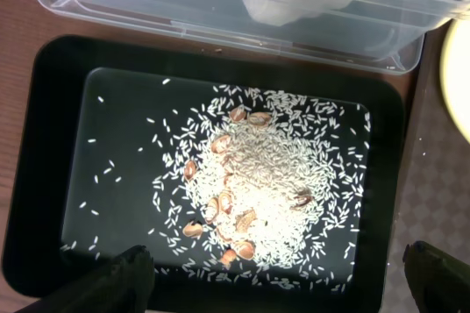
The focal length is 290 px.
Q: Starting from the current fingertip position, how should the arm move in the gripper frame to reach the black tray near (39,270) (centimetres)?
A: 18.0 cm to the left / 9.9 cm down / 8.4 cm forward
